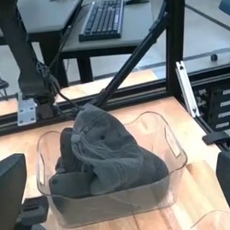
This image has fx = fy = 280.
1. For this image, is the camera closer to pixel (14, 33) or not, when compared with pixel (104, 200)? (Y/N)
N
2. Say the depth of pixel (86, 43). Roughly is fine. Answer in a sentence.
That's 106 cm.
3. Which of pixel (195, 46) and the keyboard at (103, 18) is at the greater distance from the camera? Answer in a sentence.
Pixel (195, 46) is the farther one.
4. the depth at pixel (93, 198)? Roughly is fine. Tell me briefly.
47 cm.
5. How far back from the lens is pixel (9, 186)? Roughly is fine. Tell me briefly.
About 9 cm.
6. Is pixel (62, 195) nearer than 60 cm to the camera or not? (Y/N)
Y
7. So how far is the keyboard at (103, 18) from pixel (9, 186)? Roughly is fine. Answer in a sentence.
I'd say 118 cm.
